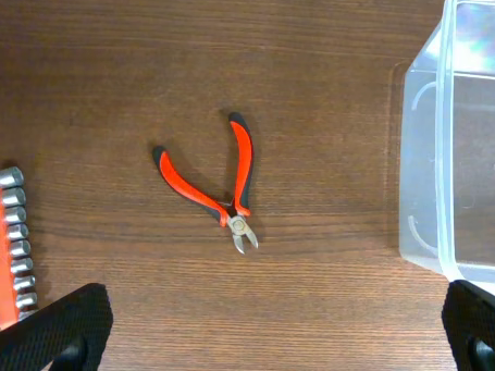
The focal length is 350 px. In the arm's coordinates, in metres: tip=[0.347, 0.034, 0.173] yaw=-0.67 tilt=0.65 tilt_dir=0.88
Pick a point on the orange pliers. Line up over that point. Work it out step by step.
Orange pliers: pixel (233, 220)
Spot straight below the gripper: (275, 264)
Offset right in the image ≈ -0.032 m
Offset up in the image ≈ 0.034 m
Image right, in the arm's axes = (cos(yaw), sin(yaw)) = (cos(-0.67), sin(-0.67)) = (0.784, -0.621)
Image up, in the arm's axes = (-sin(yaw), cos(yaw)) = (0.621, 0.784)
Move = offset right × image right + offset up × image up = -0.032 × (0.784, -0.621) + 0.034 × (0.621, 0.784) = (-0.004, 0.047) m
New position = tip + move = (0.347, 0.034) + (-0.004, 0.047) = (0.343, 0.081) m
Distance to move = √((-0.004)² + 0.047²) = 0.047 m
Lined up already (within 0.02 m)? 0.047 ≥ 0.02, so no
